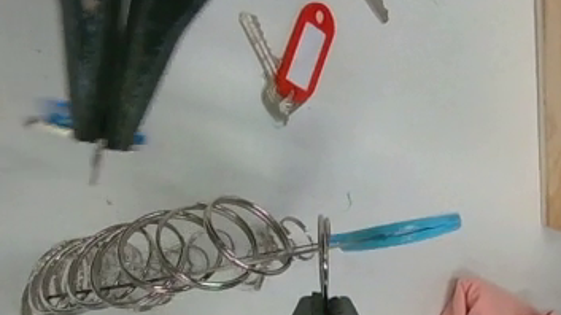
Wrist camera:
Q1. Can you estimate how long the red tag is? A rough figure will do. Use a full sentence.
A1. The real-world length of the red tag comes to approximately 0.05 meters.

